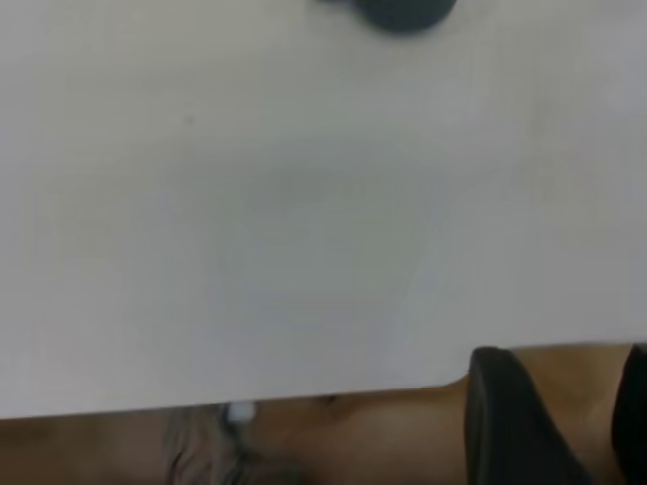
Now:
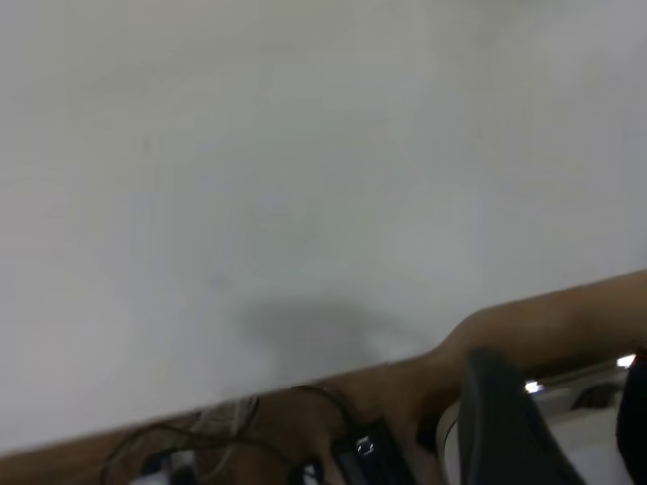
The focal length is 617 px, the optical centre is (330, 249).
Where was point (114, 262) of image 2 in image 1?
[129, 228]
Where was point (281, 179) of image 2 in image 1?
[320, 175]
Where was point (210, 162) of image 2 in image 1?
[251, 146]
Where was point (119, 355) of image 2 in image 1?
[109, 325]
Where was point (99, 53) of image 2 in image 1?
[165, 28]
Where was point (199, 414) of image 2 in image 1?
[180, 409]
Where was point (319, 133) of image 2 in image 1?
[368, 138]
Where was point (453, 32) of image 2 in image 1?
[518, 66]
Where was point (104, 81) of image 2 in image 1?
[163, 54]
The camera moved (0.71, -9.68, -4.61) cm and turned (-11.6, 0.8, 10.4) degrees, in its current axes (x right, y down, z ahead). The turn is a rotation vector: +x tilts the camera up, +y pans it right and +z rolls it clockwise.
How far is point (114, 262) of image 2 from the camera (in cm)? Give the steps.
In image 1: (129, 228)
Lens distortion: small
Corrected for the turn = (129, 228) rotated by (11.6, -0.8, -10.4) degrees = (103, 140)
Parallax in y = 140 - 262 = -122 px
Pixels from centre = 140 - 249 = -109 px
Depth = (focal length × move down - pixels from centre × move ahead) / parallax = (617 × (-9.68) - (-109) × (-4.61)) / (-122) = (-5972.56 - 502.49) / (-122) = -6475.05 / (-122) = 53.1 cm
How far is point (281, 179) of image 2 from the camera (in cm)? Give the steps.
In image 1: (320, 175)
Lens distortion: small
Corrected for the turn = (320, 175) rotated by (11.6, -0.8, -10.4) degrees = (285, 48)
Parallax in y = 48 - 179 = -131 px
Pixels from centre = 48 - 249 = -201 px
Depth = (focal length × move down - pixels from centre × move ahead) / parallax = (617 × (-9.68) - (-201) × (-4.61)) / (-131) = (-5972.56 - 926.61) / (-131) = -6899.17 / (-131) = 52.7 cm
